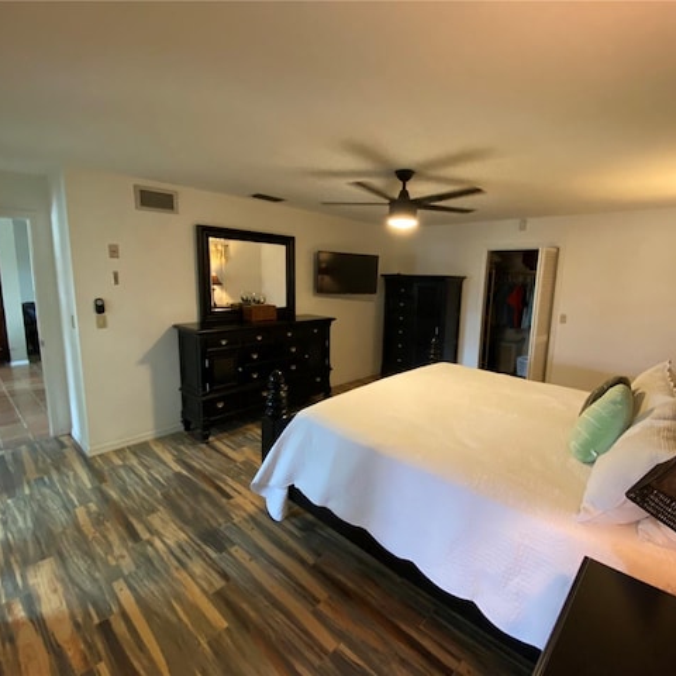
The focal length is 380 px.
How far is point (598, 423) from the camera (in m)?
1.728
